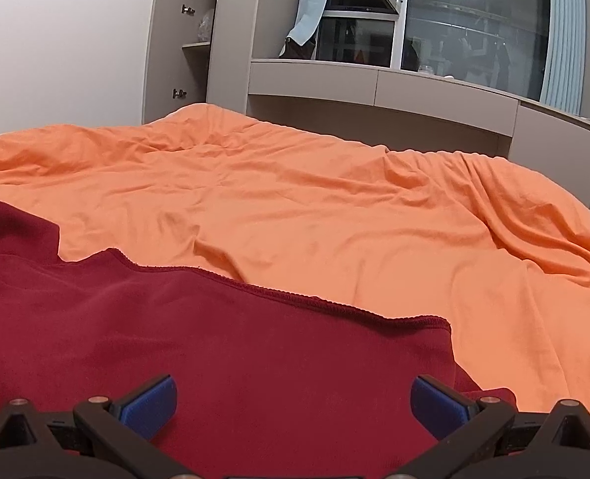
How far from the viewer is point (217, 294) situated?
13.40 inches

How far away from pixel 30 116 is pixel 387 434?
1861 mm

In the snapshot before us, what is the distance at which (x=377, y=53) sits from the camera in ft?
7.465

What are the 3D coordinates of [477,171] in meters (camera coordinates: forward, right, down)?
(0.762, 0.416, -0.166)

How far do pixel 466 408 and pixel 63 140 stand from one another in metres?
1.032

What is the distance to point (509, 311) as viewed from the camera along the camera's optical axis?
387mm

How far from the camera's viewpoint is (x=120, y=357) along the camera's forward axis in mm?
223

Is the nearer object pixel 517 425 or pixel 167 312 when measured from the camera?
pixel 517 425

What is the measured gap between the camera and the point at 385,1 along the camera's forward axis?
1878 millimetres

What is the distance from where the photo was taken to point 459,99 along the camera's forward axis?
1.495 meters

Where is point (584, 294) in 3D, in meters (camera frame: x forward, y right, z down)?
(0.446, 0.461, 0.069)

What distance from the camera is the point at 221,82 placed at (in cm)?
195.0

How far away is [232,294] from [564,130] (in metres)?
1.714

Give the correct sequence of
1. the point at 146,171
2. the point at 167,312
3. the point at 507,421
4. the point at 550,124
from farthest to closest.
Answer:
the point at 550,124 > the point at 146,171 > the point at 167,312 > the point at 507,421

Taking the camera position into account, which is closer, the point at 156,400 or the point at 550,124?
the point at 156,400

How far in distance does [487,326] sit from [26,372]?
42.9 centimetres

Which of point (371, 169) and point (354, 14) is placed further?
point (354, 14)

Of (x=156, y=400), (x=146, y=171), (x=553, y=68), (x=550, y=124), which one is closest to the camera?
(x=156, y=400)

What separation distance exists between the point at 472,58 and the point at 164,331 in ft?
8.677

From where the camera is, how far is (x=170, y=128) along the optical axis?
1162 millimetres

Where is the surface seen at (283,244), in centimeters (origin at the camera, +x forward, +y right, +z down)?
(51.1, -1.5, 0.6)

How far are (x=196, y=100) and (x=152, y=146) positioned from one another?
1414 millimetres

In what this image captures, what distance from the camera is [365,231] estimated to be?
0.582 m
